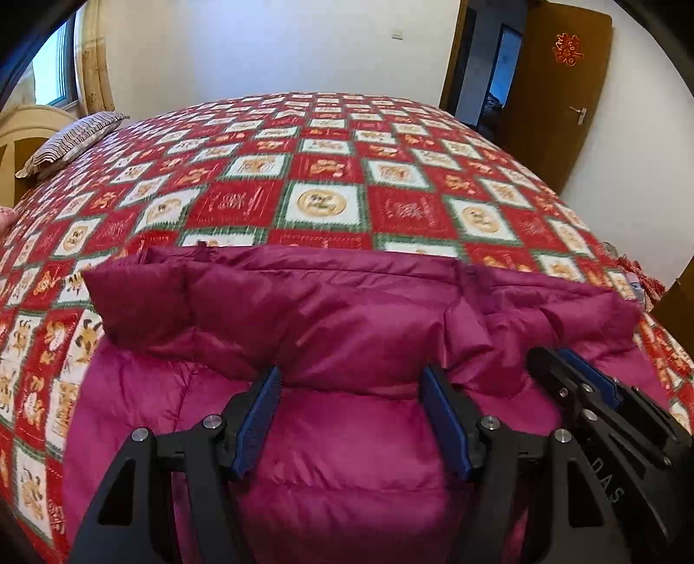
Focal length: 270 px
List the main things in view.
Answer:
In view are a magenta puffer garment, black grippers with blue pads, a bed with a red and white checked cover, a striped pillow, a window, a curtain and a brown door with a red decoration.
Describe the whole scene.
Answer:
In a bedroom, two black grippers with blue pads are holding a shiny magenta padded garment in the foreground. Behind it is a bed covered in a red and white checked spread with a striped pillow on the left. A window with a curtain is at the upper left, and an open brown door with a red decoration is at the upper right.
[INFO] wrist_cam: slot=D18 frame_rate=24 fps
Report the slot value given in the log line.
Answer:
The slot value in the log line is D18.
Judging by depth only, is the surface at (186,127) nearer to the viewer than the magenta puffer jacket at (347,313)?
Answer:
No.
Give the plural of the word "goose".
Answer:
Geese
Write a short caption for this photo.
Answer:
Black grippers hold up a magenta puffer garment in front of a bed with a red patterned cover.
